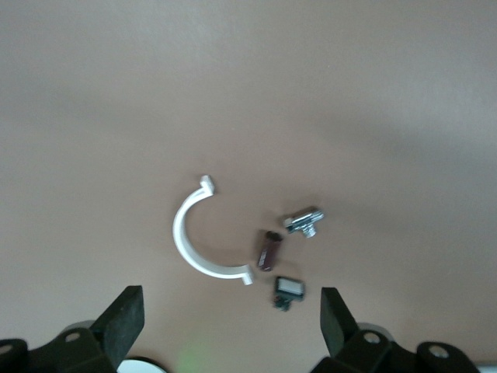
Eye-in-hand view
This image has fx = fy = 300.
The left/right displacement of the metal fitting located at (303, 221) relative to the tool tip is 91 mm right.
